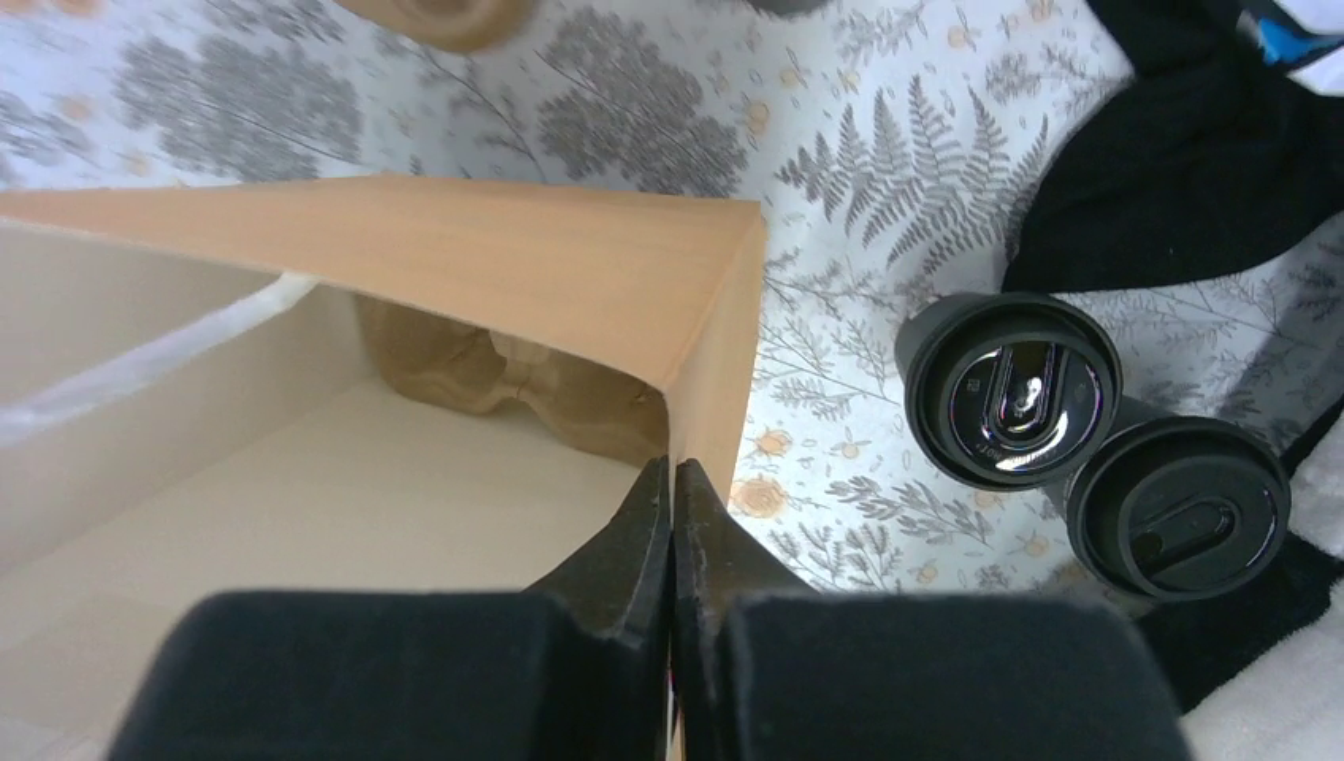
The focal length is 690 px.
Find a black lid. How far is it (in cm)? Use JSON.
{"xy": [1178, 495], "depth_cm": 29.0}
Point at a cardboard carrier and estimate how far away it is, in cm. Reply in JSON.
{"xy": [398, 444], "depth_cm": 31.6}
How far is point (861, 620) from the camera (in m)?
0.033
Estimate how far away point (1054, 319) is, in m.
0.280
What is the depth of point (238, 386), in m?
0.290
